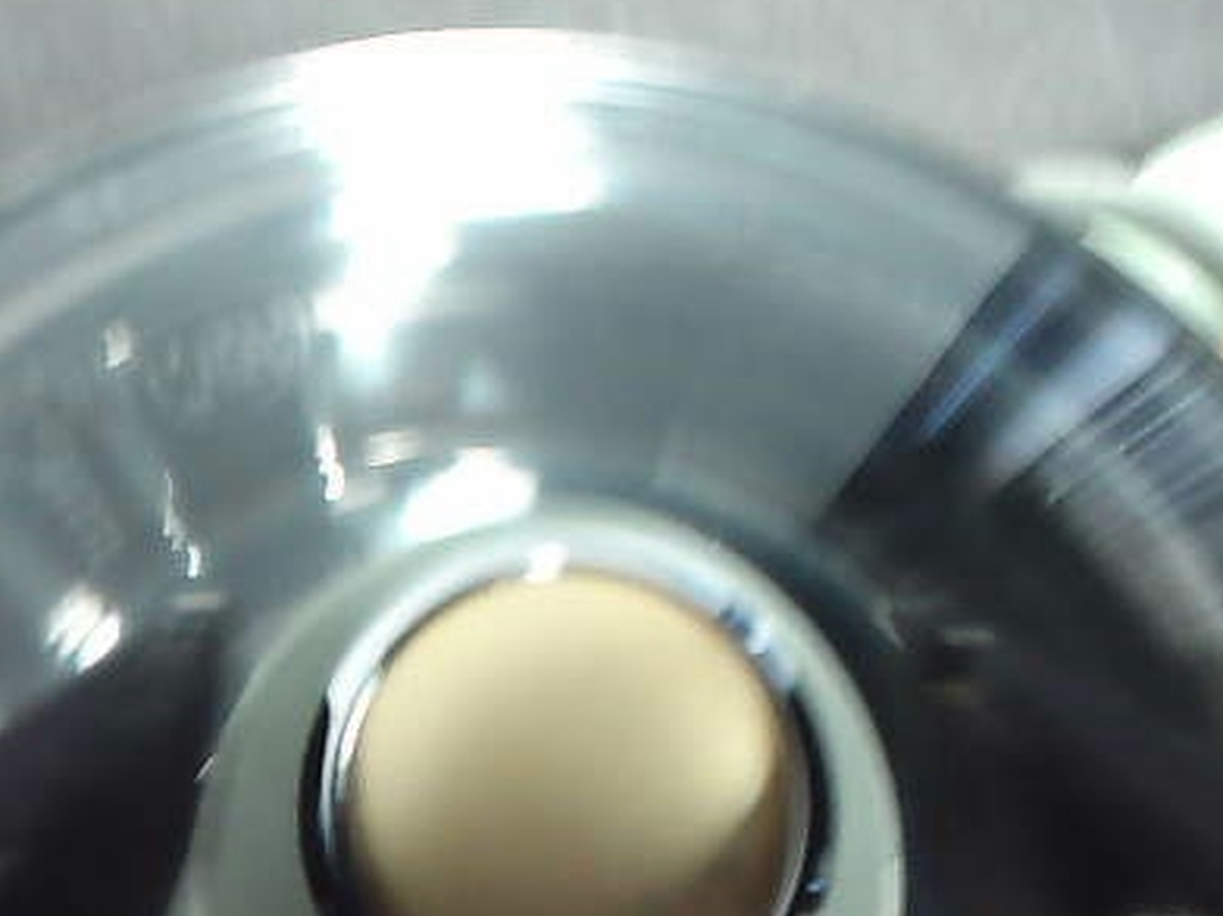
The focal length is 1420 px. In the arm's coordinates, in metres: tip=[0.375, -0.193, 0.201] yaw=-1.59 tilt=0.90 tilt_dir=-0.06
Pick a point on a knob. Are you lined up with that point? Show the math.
Knob: at (561, 805)
Spot straight below the gripper: (566, 642)
Offset right in the image ≈ -0.001 m
Offset up in the image ≈ -0.015 m
Image right, in the arm's axes = (cos(yaw), sin(yaw)) = (cos(-1.59), sin(-1.59)) = (-0.019, -1.000)
Image up, in the arm's axes = (-sin(yaw), cos(yaw)) = (1.000, -0.019)
Move = offset right × image right + offset up × image up = -0.001 × (-0.019, -1.000) + (-0.015) × (1.000, -0.019) = (-0.015, 0.001) m
Target = tip + move = (0.375, -0.193) + (-0.015, 0.001) = (0.360, -0.192) m
Length of the move = √((-0.015)² + 0.001²) = 0.015 m
Lined up (within 0.02 m)? 0.015 < 0.02, so yes
